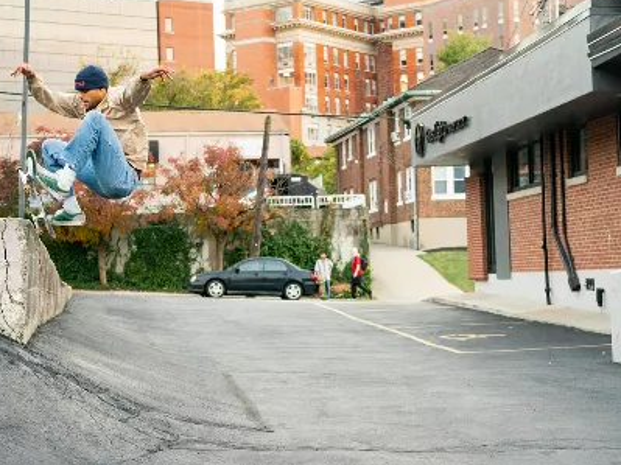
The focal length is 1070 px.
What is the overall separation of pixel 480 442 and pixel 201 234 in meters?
42.1

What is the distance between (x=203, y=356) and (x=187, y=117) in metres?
50.1

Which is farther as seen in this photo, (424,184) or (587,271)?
(424,184)

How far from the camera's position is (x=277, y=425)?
9493 millimetres

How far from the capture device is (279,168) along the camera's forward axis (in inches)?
2581

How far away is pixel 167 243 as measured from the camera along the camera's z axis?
49511 millimetres

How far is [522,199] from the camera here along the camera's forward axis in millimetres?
28754

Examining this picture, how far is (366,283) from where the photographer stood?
4874 cm

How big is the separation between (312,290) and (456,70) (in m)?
16.7

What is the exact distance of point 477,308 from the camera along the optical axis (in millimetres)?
26852

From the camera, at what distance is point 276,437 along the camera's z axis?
8860 millimetres

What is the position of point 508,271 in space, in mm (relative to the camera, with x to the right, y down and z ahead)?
(5551, 1093, 29945)

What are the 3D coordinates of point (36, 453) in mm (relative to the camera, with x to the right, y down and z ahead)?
(-1874, 1512, 7287)

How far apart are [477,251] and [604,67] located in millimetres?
13246

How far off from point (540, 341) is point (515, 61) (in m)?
8.52

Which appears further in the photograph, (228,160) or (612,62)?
(228,160)

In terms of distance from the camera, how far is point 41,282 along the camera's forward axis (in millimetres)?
12346

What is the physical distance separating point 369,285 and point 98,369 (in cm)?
3869

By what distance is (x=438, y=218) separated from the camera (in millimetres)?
58708

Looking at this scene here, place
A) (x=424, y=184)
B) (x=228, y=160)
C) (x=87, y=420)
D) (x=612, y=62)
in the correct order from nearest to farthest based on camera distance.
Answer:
(x=87, y=420) → (x=612, y=62) → (x=228, y=160) → (x=424, y=184)

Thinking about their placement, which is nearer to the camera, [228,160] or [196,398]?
[196,398]

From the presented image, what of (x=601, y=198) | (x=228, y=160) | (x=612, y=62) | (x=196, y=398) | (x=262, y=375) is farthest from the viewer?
(x=228, y=160)

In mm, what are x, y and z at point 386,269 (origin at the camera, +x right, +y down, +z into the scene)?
(3788, 1857, 52997)
